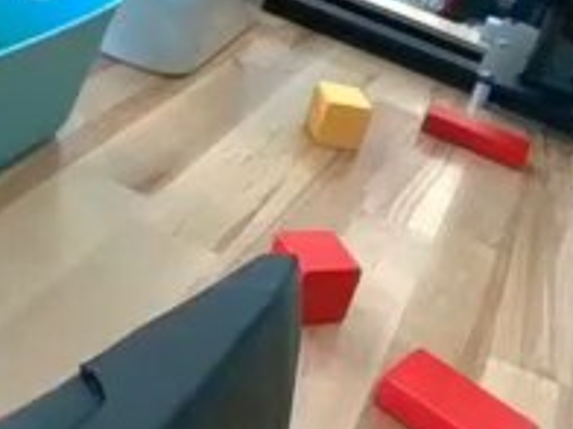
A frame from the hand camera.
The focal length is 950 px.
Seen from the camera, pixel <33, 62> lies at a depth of 41cm.
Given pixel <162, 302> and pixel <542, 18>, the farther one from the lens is pixel <542, 18>.
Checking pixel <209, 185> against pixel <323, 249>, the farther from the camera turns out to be pixel <209, 185>.
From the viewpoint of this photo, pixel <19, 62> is 39cm away.
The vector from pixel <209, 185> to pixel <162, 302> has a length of 11cm.
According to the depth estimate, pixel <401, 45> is 74cm from the camera.
